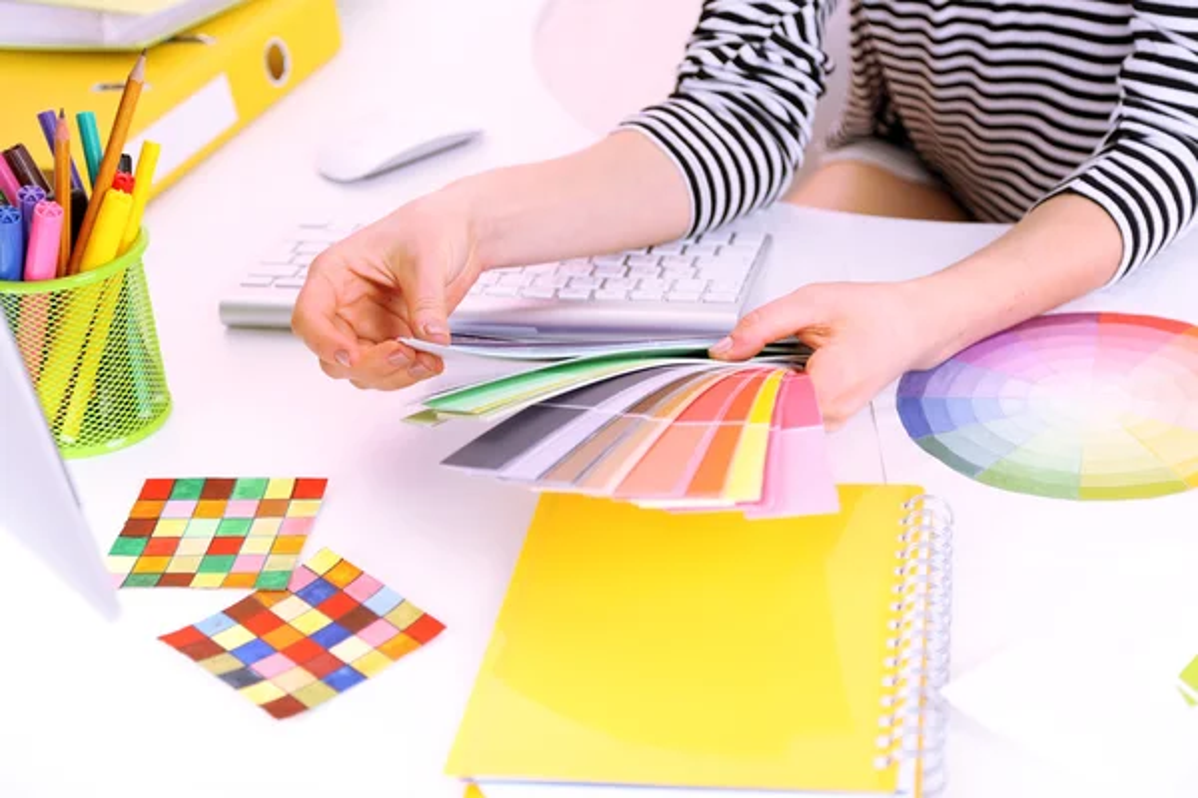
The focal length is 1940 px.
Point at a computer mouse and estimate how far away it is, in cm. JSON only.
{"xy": [386, 146], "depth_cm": 117.1}
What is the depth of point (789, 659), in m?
0.803
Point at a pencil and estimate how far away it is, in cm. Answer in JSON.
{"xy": [110, 158], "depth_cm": 92.1}
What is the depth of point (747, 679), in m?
0.795
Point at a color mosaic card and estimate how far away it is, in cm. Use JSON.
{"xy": [308, 637], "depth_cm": 82.7}
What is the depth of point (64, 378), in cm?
90.8
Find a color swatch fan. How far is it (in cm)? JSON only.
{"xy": [653, 431], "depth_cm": 82.7}
